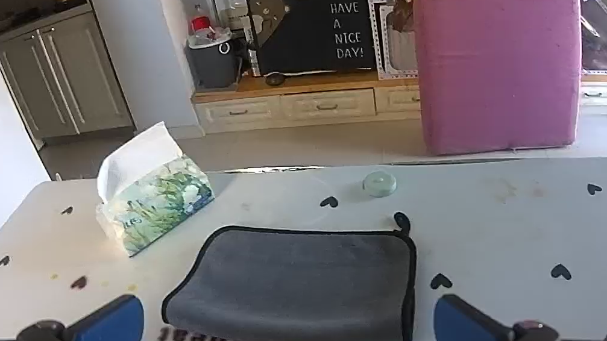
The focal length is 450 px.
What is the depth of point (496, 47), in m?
1.652
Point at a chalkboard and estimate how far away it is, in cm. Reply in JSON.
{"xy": [324, 31], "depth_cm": 208.6}
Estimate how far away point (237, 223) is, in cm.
66.8
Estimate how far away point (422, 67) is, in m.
1.790
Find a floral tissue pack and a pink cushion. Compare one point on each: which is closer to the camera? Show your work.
Floral tissue pack: pixel (150, 186), depth: about 65.7 cm
Pink cushion: pixel (498, 53), depth: about 166.1 cm
Comparison: 65.7 < 166.1
Closer to the camera: floral tissue pack
